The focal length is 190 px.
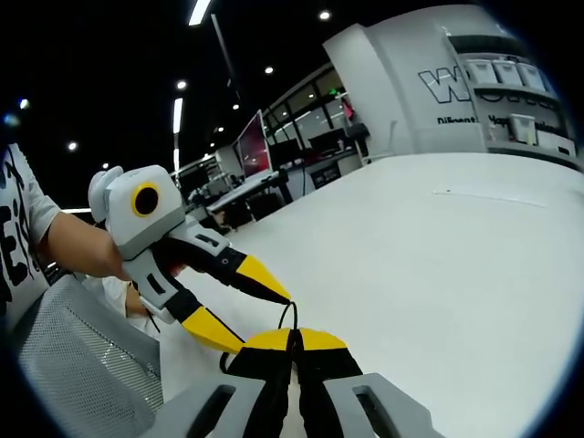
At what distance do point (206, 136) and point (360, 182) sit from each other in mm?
4420

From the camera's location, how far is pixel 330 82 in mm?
2597

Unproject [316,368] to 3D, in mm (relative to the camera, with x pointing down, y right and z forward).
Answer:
(53, 9, 62)

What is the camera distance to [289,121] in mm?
3754

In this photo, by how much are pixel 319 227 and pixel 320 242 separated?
6.6 centimetres

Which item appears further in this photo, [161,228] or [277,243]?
[277,243]

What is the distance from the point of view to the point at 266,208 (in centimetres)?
256.9

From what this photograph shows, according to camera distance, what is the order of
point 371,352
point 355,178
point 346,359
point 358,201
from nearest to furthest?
point 346,359 → point 371,352 → point 358,201 → point 355,178

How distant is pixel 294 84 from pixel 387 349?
12.770 ft

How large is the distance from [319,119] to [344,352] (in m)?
3.90

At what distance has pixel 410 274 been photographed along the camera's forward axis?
183 millimetres

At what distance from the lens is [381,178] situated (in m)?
0.58

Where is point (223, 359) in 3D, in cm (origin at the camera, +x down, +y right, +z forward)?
(13.3, -7.4, 16.0)

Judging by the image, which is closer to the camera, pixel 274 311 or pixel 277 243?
pixel 274 311

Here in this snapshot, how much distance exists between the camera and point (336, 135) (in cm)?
255.9

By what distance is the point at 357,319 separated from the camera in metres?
0.16

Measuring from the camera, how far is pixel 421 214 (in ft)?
0.93

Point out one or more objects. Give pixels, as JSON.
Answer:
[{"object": "thin black rubber ring", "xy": [290, 318]}]
